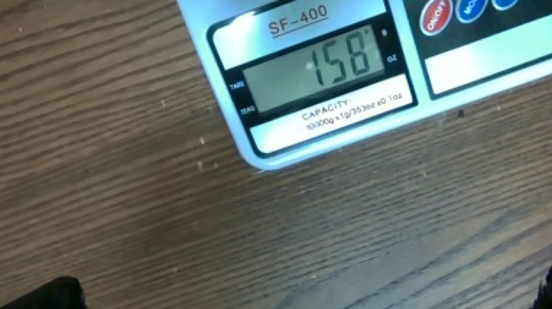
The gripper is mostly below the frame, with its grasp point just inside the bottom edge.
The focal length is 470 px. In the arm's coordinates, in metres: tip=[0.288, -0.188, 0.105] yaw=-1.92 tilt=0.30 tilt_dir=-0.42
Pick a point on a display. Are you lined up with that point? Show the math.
Display: pixel (340, 59)
Spot straight below the gripper: (310, 175)
Offset right in the picture: about 0.011 m
Offset up in the picture: about 0.050 m
Picture right, in the arm's axes = (cos(yaw), sin(yaw)) = (cos(-1.92), sin(-1.92)) = (-0.342, -0.940)
Picture up, in the arm's axes = (-sin(yaw), cos(yaw)) = (0.940, -0.342)
Move = offset right * picture right + offset up * picture up = 0.011 * (-0.342, -0.940) + 0.050 * (0.940, -0.342) = (0.043, -0.027) m
Goal = tip + move = (0.288, -0.188) + (0.043, -0.027) = (0.331, -0.215) m
Distance to move = sqrt(0.043^2 + (-0.027)^2) = 0.051 m
Lined up (within 0.02 m)? 0.051 >= 0.02, so no
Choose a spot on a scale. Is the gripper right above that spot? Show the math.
Scale: pixel (372, 16)
Spot straight below the gripper: (310, 175)
Offset right in the picture: about 0.023 m
Offset up in the picture: about 0.066 m
Picture right, in the arm's axes = (cos(yaw), sin(yaw)) = (cos(-1.92), sin(-1.92)) = (-0.342, -0.940)
Picture up, in the arm's axes = (-sin(yaw), cos(yaw)) = (0.940, -0.342)
Move = offset right * picture right + offset up * picture up = 0.023 * (-0.342, -0.940) + 0.066 * (0.940, -0.342) = (0.054, -0.044) m
Goal = tip + move = (0.288, -0.188) + (0.054, -0.044) = (0.342, -0.232) m
Distance to move = sqrt(0.054^2 + (-0.044)^2) = 0.070 m
Lined up (within 0.02 m)? 0.070 >= 0.02, so no
